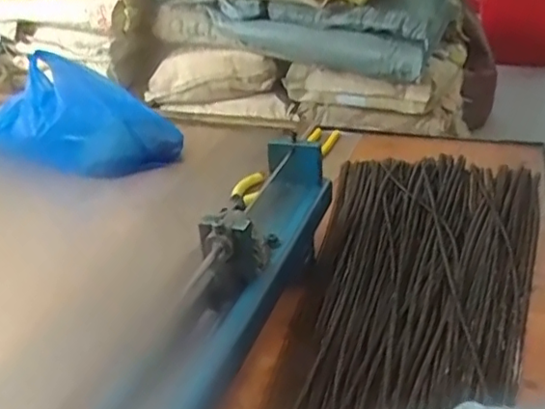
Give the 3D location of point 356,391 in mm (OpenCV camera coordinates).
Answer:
(81, 181, 582)

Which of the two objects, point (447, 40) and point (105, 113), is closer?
point (105, 113)

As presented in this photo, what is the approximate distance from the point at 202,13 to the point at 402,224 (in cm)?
111.8

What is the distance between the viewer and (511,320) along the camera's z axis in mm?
651

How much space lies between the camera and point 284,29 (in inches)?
65.97

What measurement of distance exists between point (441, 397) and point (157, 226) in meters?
0.605

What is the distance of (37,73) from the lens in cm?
105.2

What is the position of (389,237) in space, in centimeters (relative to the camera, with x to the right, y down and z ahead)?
(15.3, 4.4, 79.0)

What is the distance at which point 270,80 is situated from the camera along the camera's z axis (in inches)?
68.89

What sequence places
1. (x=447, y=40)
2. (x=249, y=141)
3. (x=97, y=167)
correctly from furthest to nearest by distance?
(x=447, y=40) → (x=249, y=141) → (x=97, y=167)

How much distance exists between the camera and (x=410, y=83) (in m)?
1.579

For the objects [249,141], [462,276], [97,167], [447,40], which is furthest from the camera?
[447,40]

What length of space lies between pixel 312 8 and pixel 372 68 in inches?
8.86

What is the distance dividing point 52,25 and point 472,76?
1.784 m

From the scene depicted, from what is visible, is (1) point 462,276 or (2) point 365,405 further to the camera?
(1) point 462,276

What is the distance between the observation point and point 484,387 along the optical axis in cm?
57.1

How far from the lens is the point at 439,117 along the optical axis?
5.735ft

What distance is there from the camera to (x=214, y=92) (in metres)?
1.823

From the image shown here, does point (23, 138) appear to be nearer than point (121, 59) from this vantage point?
Yes

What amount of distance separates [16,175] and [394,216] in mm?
636

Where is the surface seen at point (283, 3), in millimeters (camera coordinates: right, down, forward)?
(28, -533, 1593)

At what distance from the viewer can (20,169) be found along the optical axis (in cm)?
101.7

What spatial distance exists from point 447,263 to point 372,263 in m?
0.093
